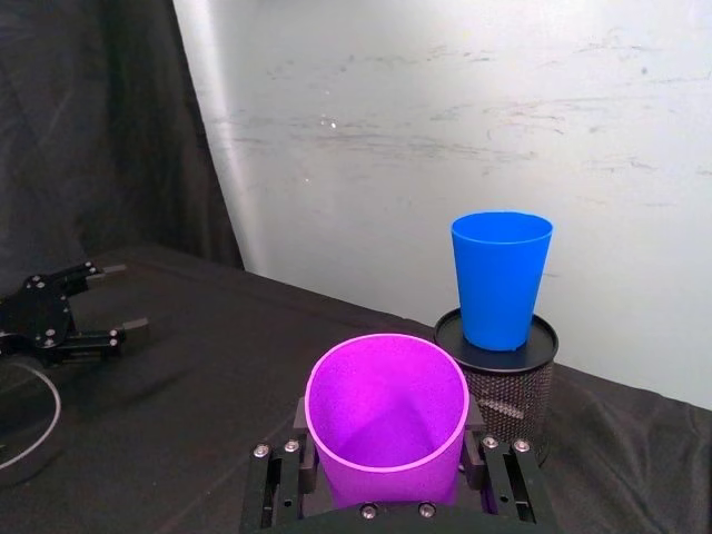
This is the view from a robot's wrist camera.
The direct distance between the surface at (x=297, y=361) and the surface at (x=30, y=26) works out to 68.8 cm.
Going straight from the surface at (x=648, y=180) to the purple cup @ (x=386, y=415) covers 58.0 cm.
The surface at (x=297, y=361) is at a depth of 46.2 cm.
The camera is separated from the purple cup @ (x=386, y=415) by 16.7 cm.
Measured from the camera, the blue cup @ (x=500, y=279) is 26.8 cm away.
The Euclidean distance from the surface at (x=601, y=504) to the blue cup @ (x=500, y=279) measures 16.8 cm.
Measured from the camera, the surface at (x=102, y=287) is 66.9 cm away.
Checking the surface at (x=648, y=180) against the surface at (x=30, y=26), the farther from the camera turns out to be the surface at (x=30, y=26).
